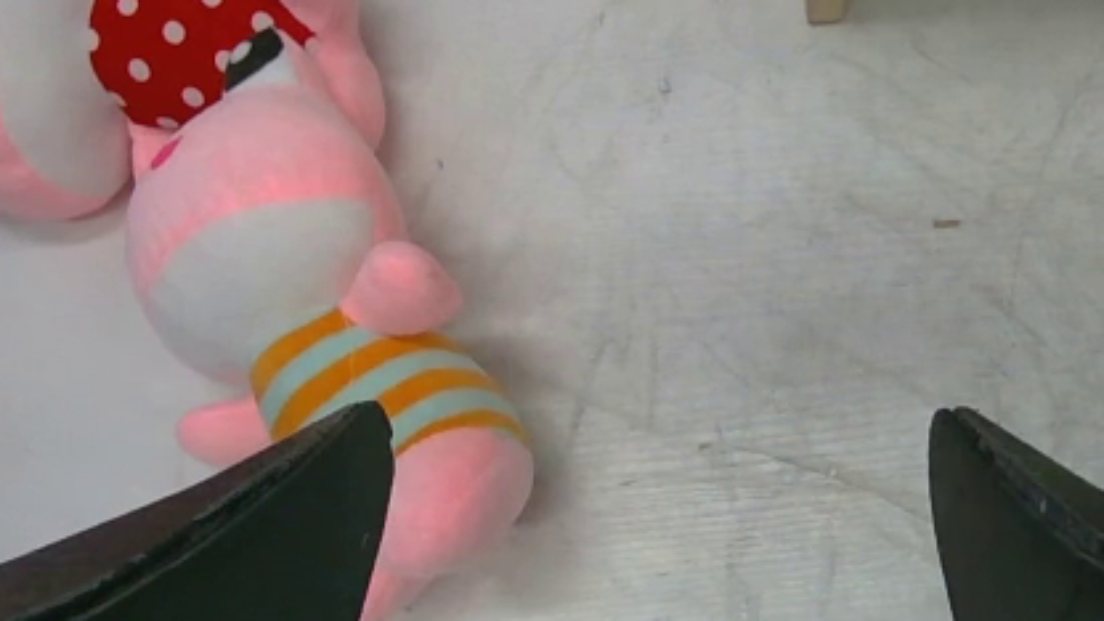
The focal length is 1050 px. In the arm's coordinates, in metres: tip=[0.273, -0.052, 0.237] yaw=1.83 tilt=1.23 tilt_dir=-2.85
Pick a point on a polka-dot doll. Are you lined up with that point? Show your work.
Polka-dot doll: pixel (41, 62)
Spot straight below the gripper: (750, 576)
Error right in the picture ≈ -0.249 m
Error up in the picture ≈ 0.170 m
Picture right, in the arm's axes = (cos(yaw), sin(yaw)) = (cos(1.83), sin(1.83)) = (-0.256, 0.967)
Picture up, in the arm's axes = (-sin(yaw), cos(yaw)) = (-0.967, -0.256)
Move = error right × picture right + error up × picture up = -0.249 × (-0.256, 0.967) + 0.170 × (-0.967, -0.256) = (-0.101, -0.284) m
New position = tip + move = (0.273, -0.052) + (-0.101, -0.284) = (0.172, -0.336) m
Distance to move = √((-0.101)² + (-0.284)²) = 0.301 m
Lined up (within 0.02 m)? 0.301 ≥ 0.02, so no
